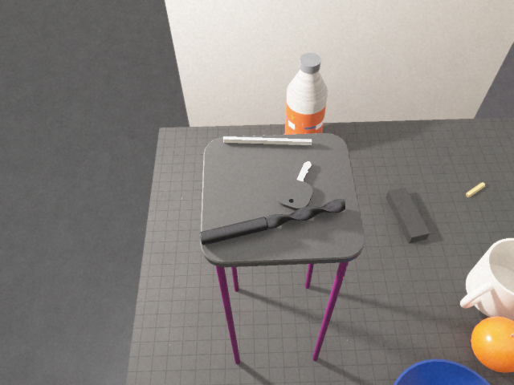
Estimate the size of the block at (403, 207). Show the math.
Physical size ≈ 9.0 cm
Edges: (394, 189), (420, 239)
Size in pixels = √((420 - 394)² + (239 - 189)²) = 56 px
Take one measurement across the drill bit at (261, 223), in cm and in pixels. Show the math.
Physical size ≈ 11.5 cm
Edges: (200, 238), (344, 204)
Size in pixels = √((344 - 200)² + (238 - 204)²) = 148 px
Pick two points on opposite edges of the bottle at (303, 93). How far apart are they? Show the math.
Physical size ≈ 6.0 cm
Edges: (286, 93), (326, 95)
Size in pixels = √((326 - 286)² + (95 - 93)²) = 40 px
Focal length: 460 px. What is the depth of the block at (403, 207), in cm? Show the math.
Distance from the camera = focal length × physical size / size in pixels = 460 × 9.0 / 56 = 73.9 cm
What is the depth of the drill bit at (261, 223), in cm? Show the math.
Distance from the camera = focal length × physical size / size in pixels = 460 × 11.5 / 148 = 35.7 cm
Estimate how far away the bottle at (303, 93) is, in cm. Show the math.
Distance from the camera = focal length × physical size / size in pixels = 460 × 6.0 / 40 = 69.0 cm
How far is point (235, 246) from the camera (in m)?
0.352
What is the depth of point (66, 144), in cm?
185.9
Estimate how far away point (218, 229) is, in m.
0.349
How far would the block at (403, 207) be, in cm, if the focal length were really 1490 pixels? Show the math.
Distance from the camera = focal length × physical size / size in pixels = 1490 × 9.0 / 56 = 239.5 cm
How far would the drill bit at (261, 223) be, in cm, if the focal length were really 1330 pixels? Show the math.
Distance from the camera = focal length × physical size / size in pixels = 1330 × 11.5 / 148 = 103.3 cm
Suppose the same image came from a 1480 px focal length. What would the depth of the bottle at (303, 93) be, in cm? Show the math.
Distance from the camera = focal length × physical size / size in pixels = 1480 × 6.0 / 40 = 222.0 cm
